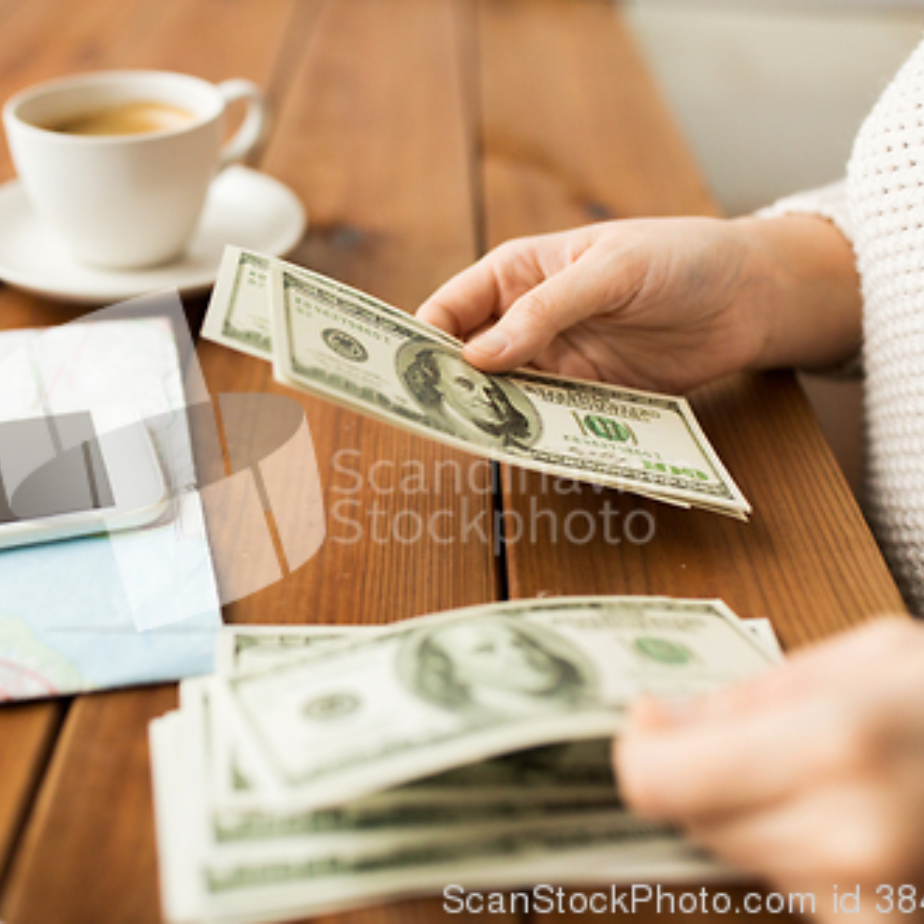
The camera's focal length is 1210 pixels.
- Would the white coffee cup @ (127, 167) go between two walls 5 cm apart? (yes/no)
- No.
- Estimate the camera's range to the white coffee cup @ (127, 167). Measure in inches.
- 19.5 in.
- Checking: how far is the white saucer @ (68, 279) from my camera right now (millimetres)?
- 523 mm.
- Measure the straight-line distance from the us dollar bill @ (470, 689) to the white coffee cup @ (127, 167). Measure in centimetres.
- 28.3 cm.
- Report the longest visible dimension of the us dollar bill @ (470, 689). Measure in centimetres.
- 13.6 cm.
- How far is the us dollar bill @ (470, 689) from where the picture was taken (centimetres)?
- 31.3 cm.
